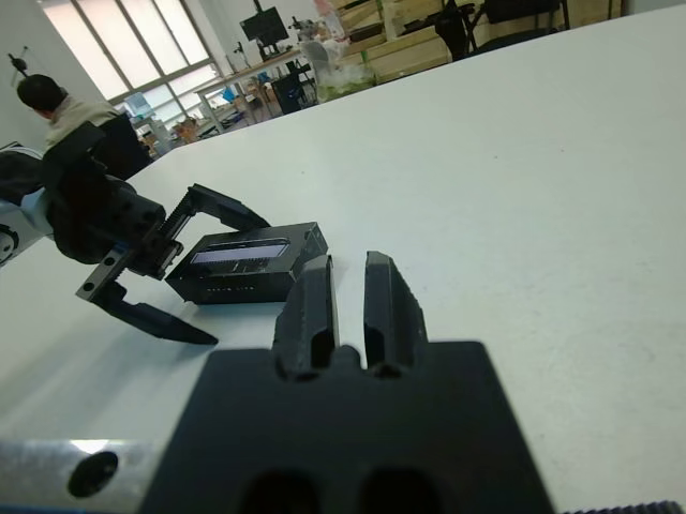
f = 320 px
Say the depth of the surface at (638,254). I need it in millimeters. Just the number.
156

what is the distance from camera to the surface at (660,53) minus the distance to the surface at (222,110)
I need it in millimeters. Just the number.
-3536

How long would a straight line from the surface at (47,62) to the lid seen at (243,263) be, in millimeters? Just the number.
4287

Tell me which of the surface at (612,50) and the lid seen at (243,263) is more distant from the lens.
surface at (612,50)

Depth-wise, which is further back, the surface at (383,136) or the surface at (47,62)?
surface at (47,62)

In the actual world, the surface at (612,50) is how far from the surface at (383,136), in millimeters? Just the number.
301

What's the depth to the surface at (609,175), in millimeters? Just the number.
210

